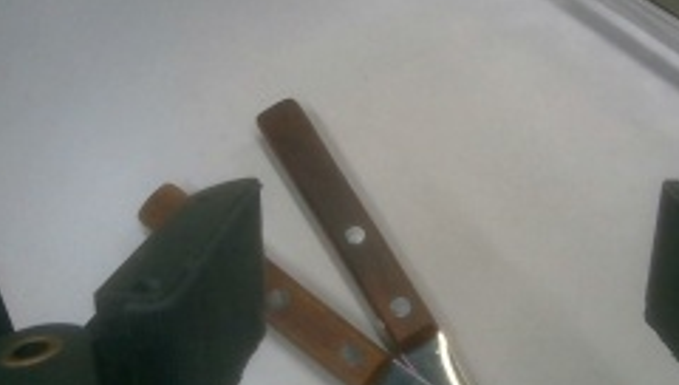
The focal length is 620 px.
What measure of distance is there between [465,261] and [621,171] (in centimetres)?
6.0

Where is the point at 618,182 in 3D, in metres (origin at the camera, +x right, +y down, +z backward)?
(0.089, -0.003, -0.189)

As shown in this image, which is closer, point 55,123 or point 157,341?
point 157,341

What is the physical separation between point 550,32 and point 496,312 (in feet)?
0.366

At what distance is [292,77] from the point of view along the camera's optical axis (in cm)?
23.7

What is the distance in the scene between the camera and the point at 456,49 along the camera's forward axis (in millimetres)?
229

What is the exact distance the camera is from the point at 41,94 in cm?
25.7

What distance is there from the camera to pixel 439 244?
0.627 ft

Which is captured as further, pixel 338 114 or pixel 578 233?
pixel 338 114

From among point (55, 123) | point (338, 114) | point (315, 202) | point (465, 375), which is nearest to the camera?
point (465, 375)

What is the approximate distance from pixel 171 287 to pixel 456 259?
12.9 centimetres

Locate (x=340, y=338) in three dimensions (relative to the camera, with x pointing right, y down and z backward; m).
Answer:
(0.001, 0.040, -0.172)

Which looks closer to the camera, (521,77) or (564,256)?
(564,256)

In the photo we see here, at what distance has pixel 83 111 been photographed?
248 mm

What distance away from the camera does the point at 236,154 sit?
0.734 feet

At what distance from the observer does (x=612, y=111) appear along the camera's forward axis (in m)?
0.202

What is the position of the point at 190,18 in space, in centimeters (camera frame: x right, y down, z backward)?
(-6.2, -7.3, -26.4)

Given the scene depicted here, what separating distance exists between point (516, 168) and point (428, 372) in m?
0.073

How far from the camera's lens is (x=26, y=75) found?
265 mm

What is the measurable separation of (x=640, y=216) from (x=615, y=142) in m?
0.028

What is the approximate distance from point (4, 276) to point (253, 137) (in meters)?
0.094

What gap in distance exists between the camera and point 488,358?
0.172 meters

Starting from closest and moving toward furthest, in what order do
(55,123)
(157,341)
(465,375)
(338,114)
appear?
1. (157,341)
2. (465,375)
3. (338,114)
4. (55,123)
